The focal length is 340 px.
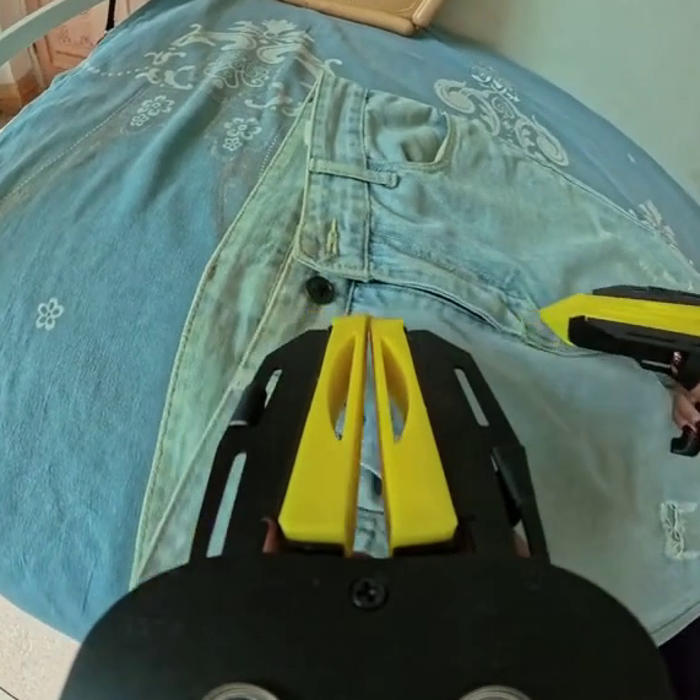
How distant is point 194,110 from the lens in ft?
0.829

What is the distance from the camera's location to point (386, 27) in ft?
1.327

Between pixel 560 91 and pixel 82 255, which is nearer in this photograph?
pixel 82 255

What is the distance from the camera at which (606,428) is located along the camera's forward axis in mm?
236

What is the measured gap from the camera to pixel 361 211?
245 millimetres

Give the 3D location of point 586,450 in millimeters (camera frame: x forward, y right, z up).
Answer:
(225, 184, -81)

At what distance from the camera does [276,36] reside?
0.339 metres

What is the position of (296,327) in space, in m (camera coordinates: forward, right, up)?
(0.208, -0.033, 0.013)

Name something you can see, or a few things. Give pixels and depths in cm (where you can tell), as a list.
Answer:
- fly button (319,289): 21.8 cm
- blue patterned bed cover (45,249)

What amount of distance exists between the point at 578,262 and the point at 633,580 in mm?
316

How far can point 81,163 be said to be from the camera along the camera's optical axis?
21.1 centimetres

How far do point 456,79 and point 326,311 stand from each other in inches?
17.81

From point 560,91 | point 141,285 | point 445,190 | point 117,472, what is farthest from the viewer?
point 560,91

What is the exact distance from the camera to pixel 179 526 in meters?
0.156

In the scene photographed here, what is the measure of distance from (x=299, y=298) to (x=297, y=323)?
0.017 m

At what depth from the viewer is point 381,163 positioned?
266mm

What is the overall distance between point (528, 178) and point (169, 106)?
1.271ft

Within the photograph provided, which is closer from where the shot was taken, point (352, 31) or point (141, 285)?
point (141, 285)
